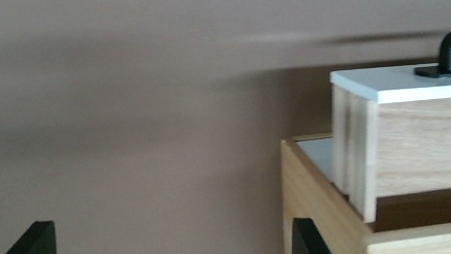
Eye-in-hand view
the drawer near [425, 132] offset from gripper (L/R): 21cm to the right
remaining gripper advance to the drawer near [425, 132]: 19cm
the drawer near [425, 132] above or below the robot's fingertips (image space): above
